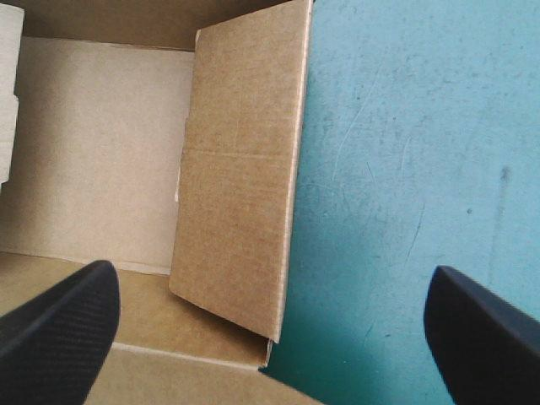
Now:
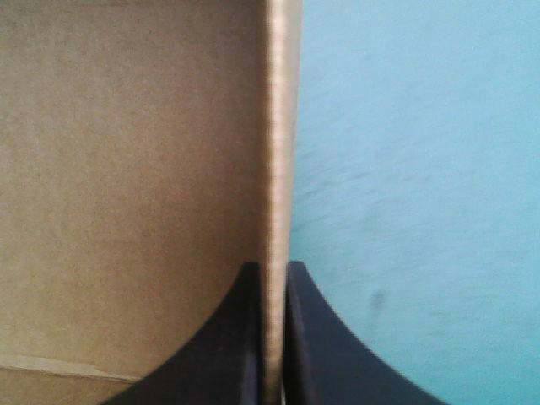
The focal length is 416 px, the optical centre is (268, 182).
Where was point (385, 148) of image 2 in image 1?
[495, 53]
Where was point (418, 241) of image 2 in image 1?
[528, 129]
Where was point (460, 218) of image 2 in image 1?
out of view
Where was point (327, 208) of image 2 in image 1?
[446, 103]
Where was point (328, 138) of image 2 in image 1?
[446, 47]
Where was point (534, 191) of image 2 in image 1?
out of view
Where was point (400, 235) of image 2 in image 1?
[511, 124]
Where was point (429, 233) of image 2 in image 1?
out of view
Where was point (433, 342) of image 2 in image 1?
out of view
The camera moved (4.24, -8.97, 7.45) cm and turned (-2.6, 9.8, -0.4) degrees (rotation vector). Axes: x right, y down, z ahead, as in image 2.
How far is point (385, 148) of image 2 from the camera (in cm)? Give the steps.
Match in image 1: (495, 53)
Lens distortion: small
With the camera's turn undone = (495, 53) rotated by (2.6, -9.8, 0.4) degrees = (413, 44)
Disparity in y = 44 − 148 = -104 px
Pixels from centre = 44 − 182 = -138 px
Depth = (focal length × move down − pixels from centre × move ahead) / disparity = (416 × (-8.97) − (-138) × 7.45) / (-104) = (-3731.52 − (-1028.1)) / (-104) = -2703.42 / (-104) = 26.0 cm
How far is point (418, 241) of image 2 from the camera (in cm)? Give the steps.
Match in image 1: (528, 129)
Lens distortion: small
With the camera's turn undone = (528, 129) rotated by (2.6, -9.8, 0.4) degrees = (439, 116)
Disparity in y = 116 − 241 = -125 px
Pixels from centre = 116 − 182 = -66 px
Depth = (focal length × move down − pixels from centre × move ahead) / disparity = (416 × (-8.97) − (-66) × 7.45) / (-125) = (-3731.52 − (-491.7)) / (-125) = -3239.82 / (-125) = 25.9 cm
